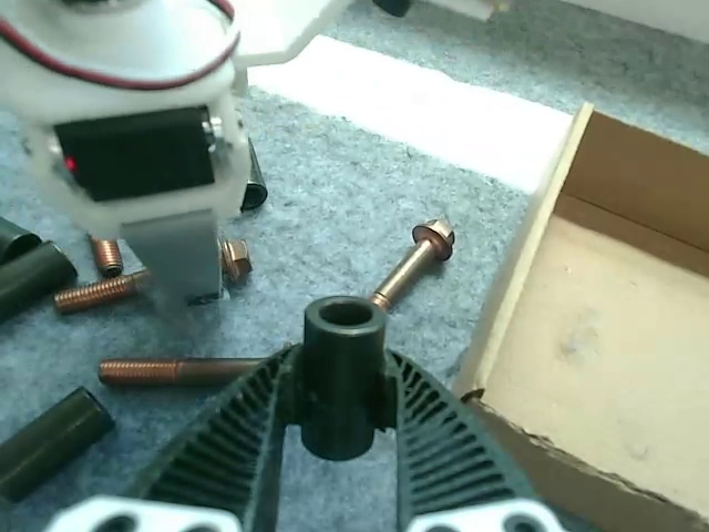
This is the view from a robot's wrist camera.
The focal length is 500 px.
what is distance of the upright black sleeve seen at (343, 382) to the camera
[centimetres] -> 10.9 centimetres
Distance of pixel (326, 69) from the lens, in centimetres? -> 30.0 centimetres
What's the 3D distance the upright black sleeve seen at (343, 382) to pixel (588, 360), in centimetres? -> 13.7 centimetres
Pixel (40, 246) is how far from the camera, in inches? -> 7.6 inches
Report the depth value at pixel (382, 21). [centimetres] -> 33.7 centimetres
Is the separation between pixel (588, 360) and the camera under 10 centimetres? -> No
